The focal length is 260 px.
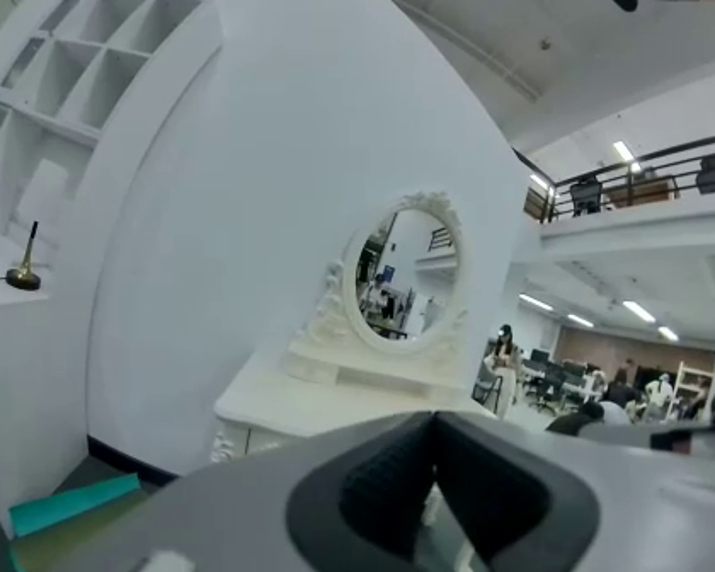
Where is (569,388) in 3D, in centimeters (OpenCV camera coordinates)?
(411.2, 214.3, 377.9)

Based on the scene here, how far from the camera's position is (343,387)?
861 mm

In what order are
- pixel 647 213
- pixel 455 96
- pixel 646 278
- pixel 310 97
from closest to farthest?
pixel 310 97, pixel 455 96, pixel 647 213, pixel 646 278

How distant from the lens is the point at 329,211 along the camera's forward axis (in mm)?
952

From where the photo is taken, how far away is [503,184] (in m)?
1.097

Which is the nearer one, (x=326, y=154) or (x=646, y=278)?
(x=326, y=154)

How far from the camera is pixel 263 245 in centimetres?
92.0

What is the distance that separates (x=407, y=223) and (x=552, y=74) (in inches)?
179.69

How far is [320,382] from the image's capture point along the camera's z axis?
32.93 inches

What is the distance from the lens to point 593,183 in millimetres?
2308

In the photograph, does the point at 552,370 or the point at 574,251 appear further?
the point at 552,370

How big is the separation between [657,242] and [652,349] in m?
3.996

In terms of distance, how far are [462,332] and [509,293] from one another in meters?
3.661

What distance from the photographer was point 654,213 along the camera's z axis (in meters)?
1.313

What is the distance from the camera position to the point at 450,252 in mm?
1063

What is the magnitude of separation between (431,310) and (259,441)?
2.595ft

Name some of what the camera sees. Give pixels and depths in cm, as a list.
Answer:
- table (322, 392): 77.6 cm

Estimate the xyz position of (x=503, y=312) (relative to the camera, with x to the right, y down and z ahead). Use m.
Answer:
(2.496, 0.473, 3.942)
